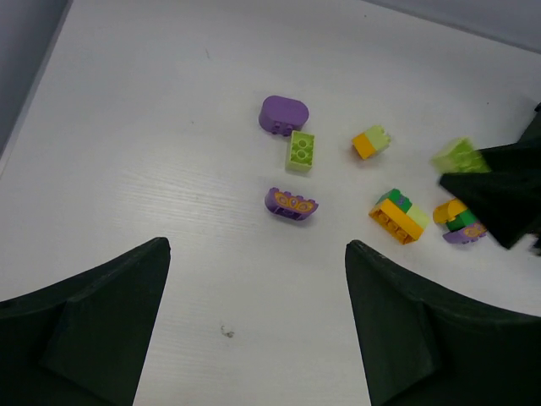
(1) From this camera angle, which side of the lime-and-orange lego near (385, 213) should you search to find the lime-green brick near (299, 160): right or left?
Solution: left
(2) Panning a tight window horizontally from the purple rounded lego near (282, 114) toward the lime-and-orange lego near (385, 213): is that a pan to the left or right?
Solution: right
